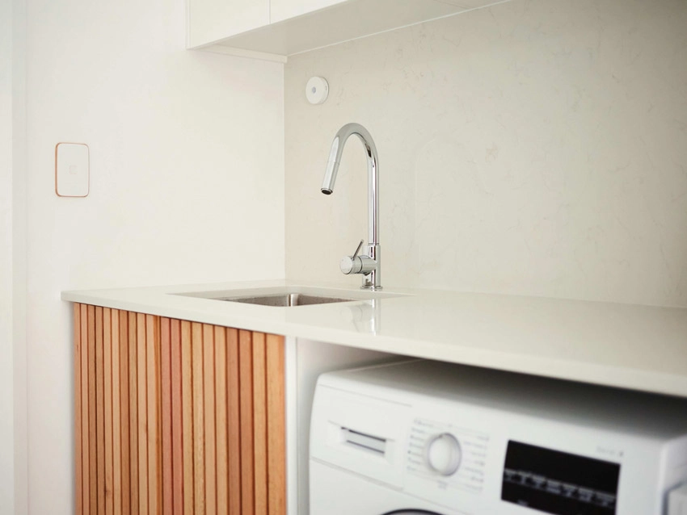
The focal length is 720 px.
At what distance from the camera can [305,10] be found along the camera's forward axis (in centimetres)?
179

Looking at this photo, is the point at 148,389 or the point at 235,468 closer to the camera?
the point at 235,468

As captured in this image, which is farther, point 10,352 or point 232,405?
point 10,352

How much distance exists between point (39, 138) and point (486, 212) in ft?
3.86

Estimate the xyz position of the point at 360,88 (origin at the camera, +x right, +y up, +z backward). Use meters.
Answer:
(0.05, 0.50, -2.12)

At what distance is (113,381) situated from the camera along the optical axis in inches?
69.4

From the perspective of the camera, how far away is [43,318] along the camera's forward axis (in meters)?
1.90

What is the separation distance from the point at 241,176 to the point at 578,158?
1121mm

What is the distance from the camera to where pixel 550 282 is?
1646mm

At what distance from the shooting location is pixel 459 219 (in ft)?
6.06

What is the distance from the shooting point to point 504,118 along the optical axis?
67.8 inches

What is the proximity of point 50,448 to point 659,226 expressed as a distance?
5.29ft

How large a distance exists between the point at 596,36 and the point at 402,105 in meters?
0.60

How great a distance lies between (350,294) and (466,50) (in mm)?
693

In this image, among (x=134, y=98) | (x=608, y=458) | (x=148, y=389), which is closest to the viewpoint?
(x=608, y=458)

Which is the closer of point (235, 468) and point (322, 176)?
point (235, 468)

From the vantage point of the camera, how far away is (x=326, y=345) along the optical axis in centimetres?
138

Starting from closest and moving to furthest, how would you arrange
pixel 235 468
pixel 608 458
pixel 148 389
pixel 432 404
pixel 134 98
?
1. pixel 608 458
2. pixel 432 404
3. pixel 235 468
4. pixel 148 389
5. pixel 134 98

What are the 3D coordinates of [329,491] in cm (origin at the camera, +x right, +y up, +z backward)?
(-2, -39, -120)

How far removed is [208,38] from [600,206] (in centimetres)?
121

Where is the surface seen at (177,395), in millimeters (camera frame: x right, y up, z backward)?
(-357, -296, -1537)

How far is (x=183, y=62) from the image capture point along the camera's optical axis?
7.11 ft

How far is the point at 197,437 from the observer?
1479 millimetres
